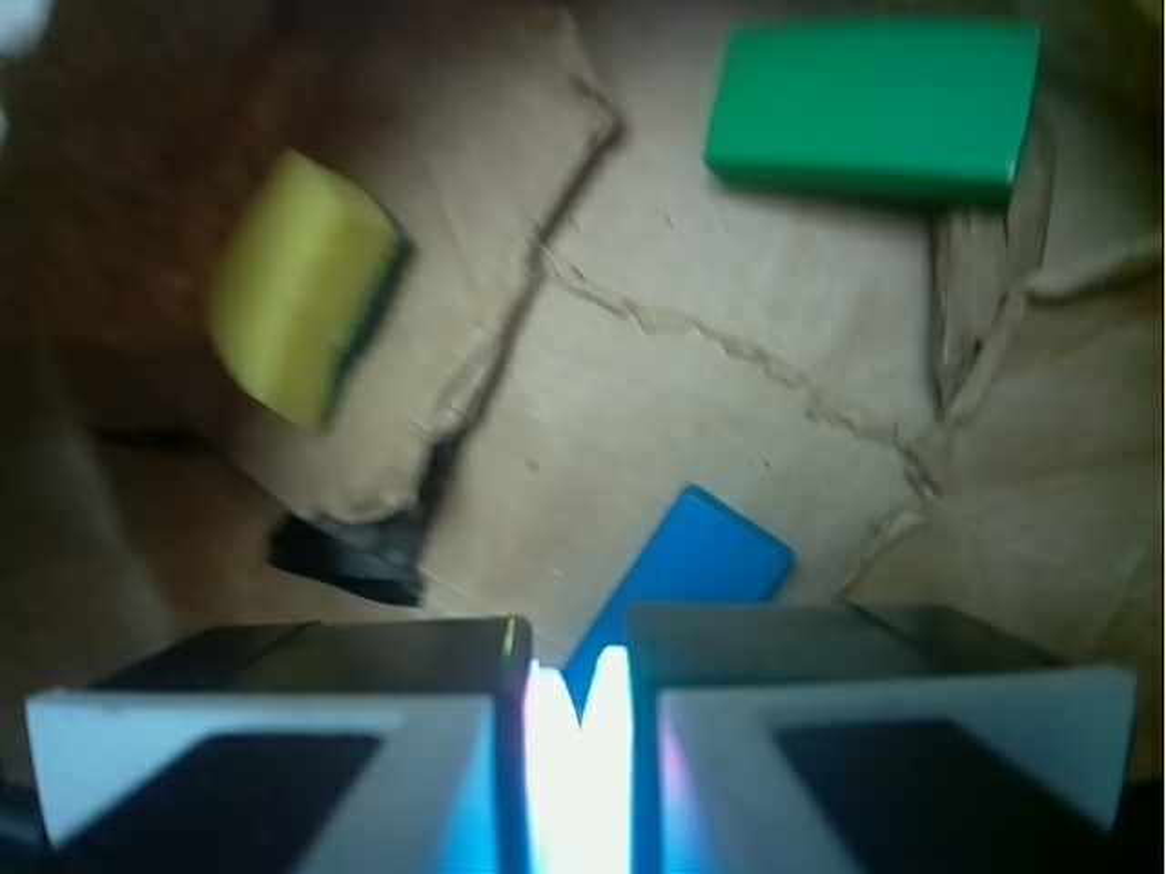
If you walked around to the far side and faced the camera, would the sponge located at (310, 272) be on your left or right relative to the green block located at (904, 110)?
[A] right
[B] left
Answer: A
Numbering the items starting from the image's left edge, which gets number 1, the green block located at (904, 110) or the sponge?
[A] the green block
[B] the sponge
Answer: B
